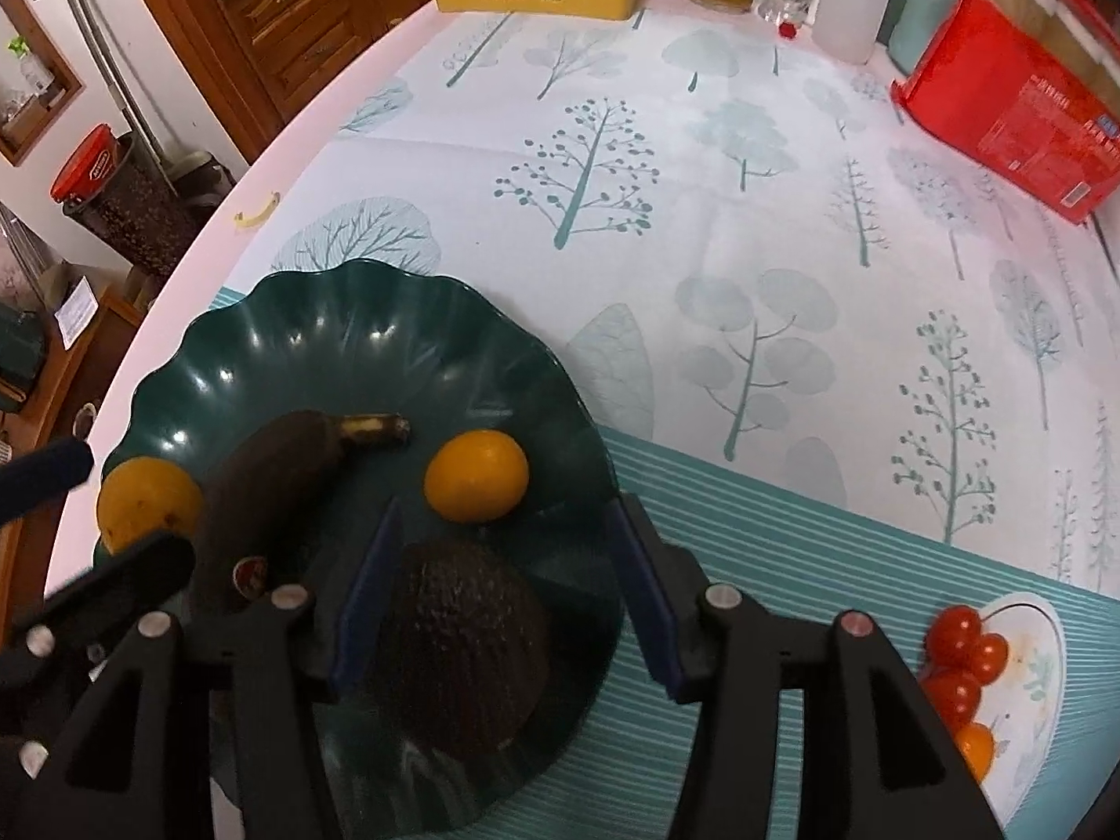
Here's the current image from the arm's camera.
Pushing it away from the image centre, which direction does the dark green scalloped plate seen at 360,336 go: right or left?
left
When painting this scene from back to front, would the dark avocado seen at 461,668 be painted before the overripe brown banana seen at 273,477?
no
If you rotated the image a full 360 degrees, which side of the overripe brown banana would the dark avocado be on, right or left?
right
To drop the overripe brown banana out of the shot soonest, which way should the camera pan, right or left?
right
Would the dark green scalloped plate seen at 360,336 be left of centre in a horizontally flipped copy of this image?
no
